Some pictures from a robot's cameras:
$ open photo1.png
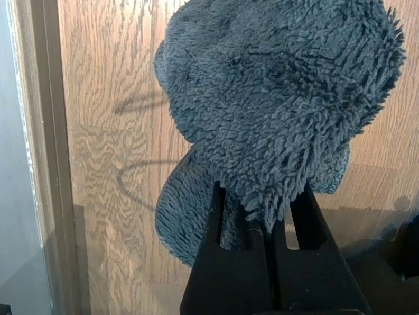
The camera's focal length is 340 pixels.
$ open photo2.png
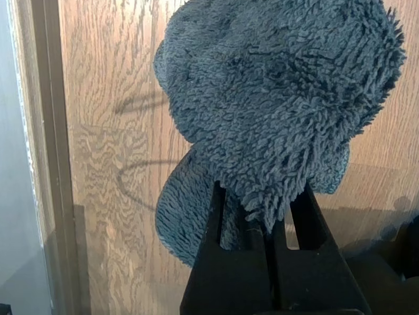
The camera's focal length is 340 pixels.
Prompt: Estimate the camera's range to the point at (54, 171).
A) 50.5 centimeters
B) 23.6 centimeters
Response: A) 50.5 centimeters

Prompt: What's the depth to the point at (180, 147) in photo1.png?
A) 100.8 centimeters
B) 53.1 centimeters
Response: B) 53.1 centimeters

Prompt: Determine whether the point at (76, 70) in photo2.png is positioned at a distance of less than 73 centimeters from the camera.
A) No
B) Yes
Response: B) Yes

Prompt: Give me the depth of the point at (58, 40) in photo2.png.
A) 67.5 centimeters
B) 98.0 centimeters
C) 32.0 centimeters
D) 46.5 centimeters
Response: D) 46.5 centimeters

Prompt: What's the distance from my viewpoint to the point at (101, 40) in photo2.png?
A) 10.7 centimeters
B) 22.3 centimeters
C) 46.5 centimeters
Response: C) 46.5 centimeters

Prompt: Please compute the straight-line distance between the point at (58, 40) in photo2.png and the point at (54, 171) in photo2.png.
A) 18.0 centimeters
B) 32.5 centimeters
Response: A) 18.0 centimeters

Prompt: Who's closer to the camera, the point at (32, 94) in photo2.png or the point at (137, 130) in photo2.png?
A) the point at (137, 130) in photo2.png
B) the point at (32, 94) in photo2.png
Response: B) the point at (32, 94) in photo2.png

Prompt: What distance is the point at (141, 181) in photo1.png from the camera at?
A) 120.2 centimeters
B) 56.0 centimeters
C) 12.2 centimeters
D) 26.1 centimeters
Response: B) 56.0 centimeters

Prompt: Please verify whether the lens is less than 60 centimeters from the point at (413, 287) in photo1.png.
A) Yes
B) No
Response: A) Yes

